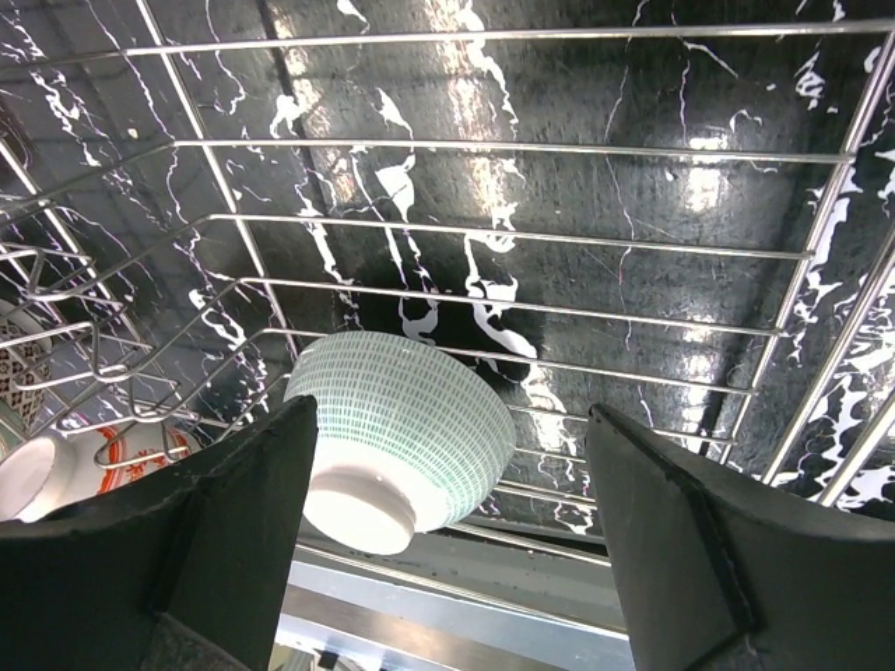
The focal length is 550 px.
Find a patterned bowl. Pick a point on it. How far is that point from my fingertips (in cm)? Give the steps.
Where the fingertips would meet: at (446, 413), depth ~ 14.9 cm
Patterned bowl: at (417, 436), depth ~ 21.2 cm
Ahead = object depth - fingertip depth = 21.2 - 14.9 = 6.3 cm
Right of the fingertips ~ -1.2 cm
Down from the fingertips ~ 1.7 cm
Straight-line distance = sqrt(ahead**2 + right**2 + down**2) = sqrt(6.3**2 + (-1.2)**2 + 1.7**2) = 6.6 cm
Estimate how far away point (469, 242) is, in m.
0.218
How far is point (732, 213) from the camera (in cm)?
17.7
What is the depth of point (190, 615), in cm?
7.9
